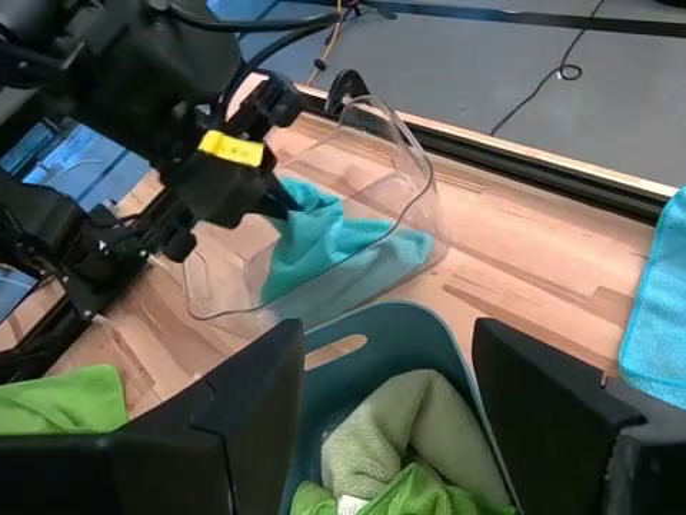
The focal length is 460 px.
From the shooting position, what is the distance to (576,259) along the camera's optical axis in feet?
1.34

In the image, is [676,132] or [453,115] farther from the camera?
[453,115]

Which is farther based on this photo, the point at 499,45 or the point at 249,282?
the point at 499,45

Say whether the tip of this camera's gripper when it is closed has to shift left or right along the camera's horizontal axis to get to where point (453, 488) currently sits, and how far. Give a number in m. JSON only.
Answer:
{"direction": "right", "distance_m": 0.061}

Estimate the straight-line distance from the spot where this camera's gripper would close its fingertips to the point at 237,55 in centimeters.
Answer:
26.8

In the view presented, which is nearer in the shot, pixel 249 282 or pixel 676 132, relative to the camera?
pixel 249 282

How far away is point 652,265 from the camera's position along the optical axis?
0.37 metres

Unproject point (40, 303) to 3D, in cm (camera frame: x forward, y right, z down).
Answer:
(73.4, -47.6, 7.3)

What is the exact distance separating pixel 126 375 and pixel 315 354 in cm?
32.0

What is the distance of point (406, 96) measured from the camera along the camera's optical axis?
2010mm

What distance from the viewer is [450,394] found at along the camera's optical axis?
0.35m

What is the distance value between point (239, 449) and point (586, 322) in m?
0.38

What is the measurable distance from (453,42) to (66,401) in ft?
6.84

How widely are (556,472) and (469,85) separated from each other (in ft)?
6.60

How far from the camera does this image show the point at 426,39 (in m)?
2.17

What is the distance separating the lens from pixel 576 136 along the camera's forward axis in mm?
1522

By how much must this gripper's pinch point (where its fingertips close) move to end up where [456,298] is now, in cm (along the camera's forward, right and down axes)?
(33.0, 9.5, 2.0)

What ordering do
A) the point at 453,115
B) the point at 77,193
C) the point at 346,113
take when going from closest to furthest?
the point at 346,113 → the point at 453,115 → the point at 77,193

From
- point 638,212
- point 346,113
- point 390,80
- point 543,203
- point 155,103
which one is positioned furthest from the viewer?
point 390,80

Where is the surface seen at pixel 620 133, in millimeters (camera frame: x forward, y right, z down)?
(1456, 891, -396)

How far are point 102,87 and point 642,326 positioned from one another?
16.80 inches

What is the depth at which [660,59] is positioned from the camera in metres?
1.54

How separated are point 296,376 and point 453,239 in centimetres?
40.3

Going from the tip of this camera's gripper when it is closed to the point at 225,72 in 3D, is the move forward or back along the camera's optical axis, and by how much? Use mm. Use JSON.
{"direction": "forward", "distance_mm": 195}

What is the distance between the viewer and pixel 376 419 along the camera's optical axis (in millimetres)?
334

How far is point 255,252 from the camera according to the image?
59.2cm

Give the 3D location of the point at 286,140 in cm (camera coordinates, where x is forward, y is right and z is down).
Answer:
(68.7, -8.3, -17.2)
